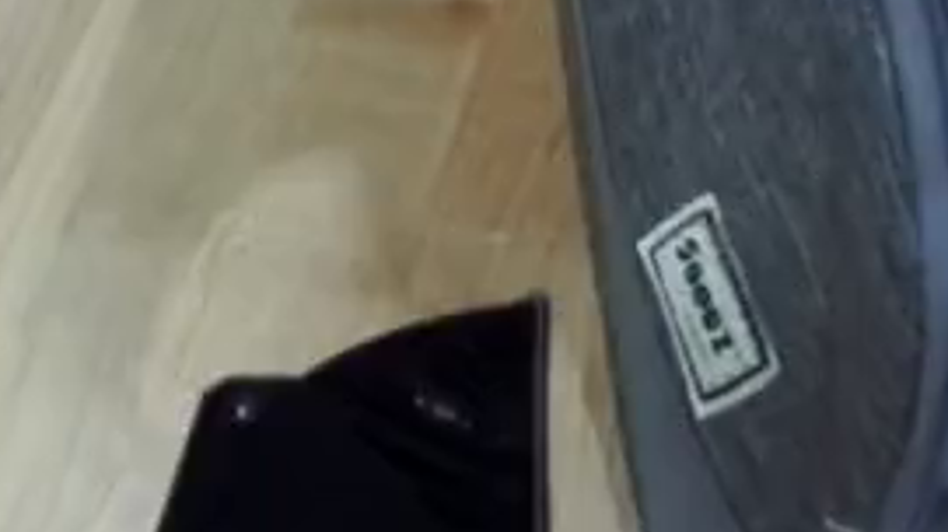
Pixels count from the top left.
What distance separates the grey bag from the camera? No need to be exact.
about 9 inches
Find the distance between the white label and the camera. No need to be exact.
about 9 inches
